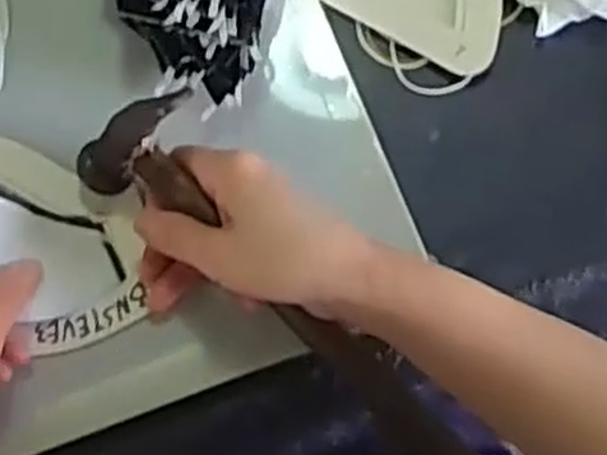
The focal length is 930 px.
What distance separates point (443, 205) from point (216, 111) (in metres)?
0.132

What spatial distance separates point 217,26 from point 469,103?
0.157 metres

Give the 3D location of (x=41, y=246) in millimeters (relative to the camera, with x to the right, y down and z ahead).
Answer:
(-132, 10, 466)

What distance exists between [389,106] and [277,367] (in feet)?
0.509

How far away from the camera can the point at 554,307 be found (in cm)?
49.9

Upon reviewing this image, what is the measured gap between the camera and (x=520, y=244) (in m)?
0.504

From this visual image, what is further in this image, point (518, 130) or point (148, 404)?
point (518, 130)

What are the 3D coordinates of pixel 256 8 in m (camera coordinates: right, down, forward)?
(-0.024, -0.112, 0.469)

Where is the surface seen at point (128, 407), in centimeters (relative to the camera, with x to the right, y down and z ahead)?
(-8.9, 9.1, 46.9)

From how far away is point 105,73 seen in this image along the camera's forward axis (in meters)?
0.503

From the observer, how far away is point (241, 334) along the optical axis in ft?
1.534

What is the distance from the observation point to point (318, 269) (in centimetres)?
40.4

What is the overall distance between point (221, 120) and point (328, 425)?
175 mm

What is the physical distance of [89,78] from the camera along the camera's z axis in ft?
1.646

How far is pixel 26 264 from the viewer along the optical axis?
457 millimetres

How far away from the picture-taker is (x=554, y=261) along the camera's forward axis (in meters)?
0.500

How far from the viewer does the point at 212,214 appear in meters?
0.437

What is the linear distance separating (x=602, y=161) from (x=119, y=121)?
0.862ft
